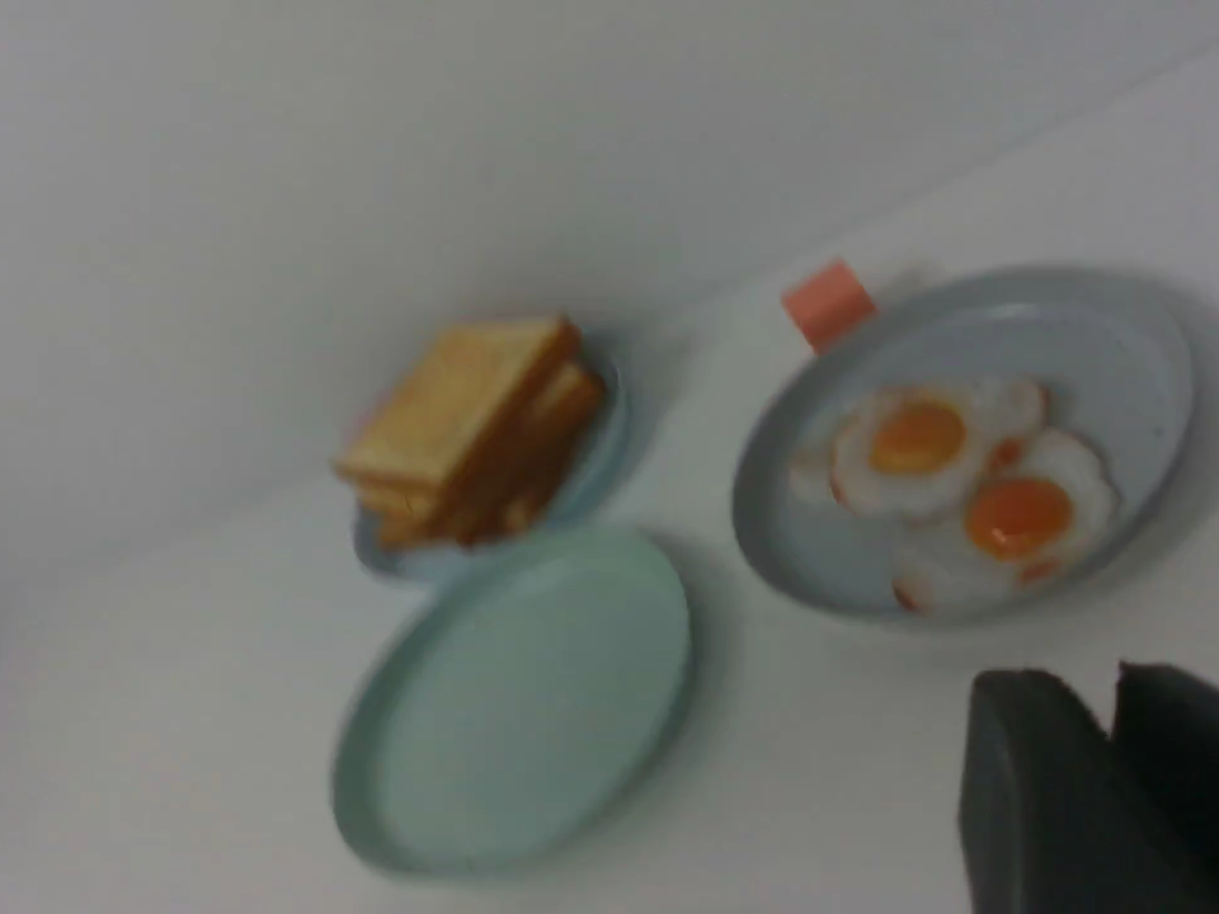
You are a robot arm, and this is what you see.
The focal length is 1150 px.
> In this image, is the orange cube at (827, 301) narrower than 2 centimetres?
no
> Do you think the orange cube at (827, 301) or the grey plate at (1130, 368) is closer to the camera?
the grey plate
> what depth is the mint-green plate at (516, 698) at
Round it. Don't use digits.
fifty-two centimetres
